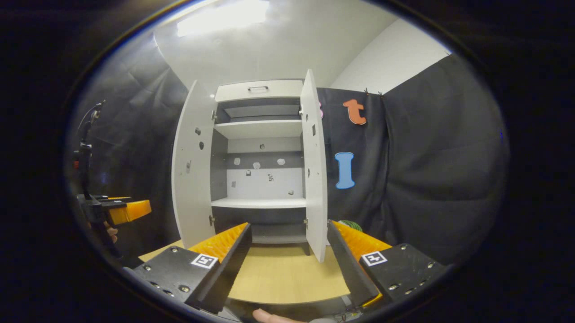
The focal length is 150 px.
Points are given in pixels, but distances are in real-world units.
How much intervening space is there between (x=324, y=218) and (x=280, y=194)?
1.990ft

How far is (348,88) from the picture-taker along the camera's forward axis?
5.601ft

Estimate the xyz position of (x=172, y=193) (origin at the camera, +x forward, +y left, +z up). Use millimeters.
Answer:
(370, 402, -113)

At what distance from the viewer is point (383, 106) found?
1.057m

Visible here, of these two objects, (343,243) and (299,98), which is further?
(299,98)

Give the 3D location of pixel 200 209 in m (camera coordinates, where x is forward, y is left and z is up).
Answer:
(0.516, 0.387, -0.223)

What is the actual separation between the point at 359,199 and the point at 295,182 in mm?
585

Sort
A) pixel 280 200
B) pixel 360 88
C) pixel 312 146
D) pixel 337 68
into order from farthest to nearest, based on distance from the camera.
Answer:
pixel 337 68 > pixel 360 88 > pixel 280 200 > pixel 312 146

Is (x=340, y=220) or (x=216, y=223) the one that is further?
(x=340, y=220)

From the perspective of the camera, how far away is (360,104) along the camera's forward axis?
3.636 ft

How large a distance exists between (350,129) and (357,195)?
2.068 feet

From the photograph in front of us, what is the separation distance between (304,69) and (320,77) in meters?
0.396

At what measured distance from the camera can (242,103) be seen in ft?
2.552

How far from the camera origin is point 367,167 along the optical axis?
1068 mm

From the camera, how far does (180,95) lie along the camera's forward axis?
0.792 meters

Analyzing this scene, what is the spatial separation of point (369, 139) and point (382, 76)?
0.897 m

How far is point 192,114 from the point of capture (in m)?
0.473

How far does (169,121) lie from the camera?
0.841 metres

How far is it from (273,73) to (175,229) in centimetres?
264.3

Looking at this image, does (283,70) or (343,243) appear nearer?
(343,243)

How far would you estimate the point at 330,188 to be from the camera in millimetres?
1085

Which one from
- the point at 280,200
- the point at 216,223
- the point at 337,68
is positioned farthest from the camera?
the point at 337,68

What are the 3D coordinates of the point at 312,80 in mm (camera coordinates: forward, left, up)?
(463, -95, 375)
